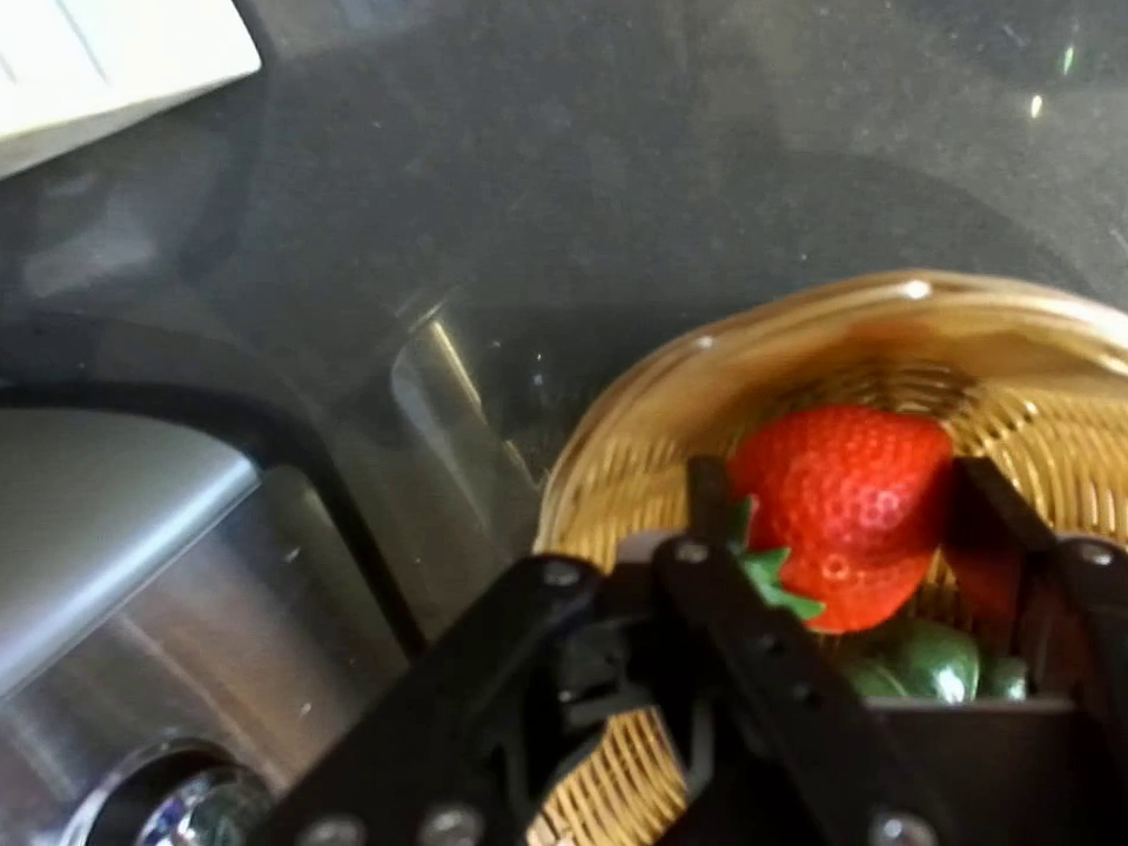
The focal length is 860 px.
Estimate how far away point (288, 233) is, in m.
0.215
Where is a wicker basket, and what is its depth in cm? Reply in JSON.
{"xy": [935, 286], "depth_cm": 14.0}
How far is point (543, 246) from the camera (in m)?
0.203
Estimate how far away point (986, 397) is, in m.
0.187
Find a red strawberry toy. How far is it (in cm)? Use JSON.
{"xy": [847, 507], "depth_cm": 15.7}
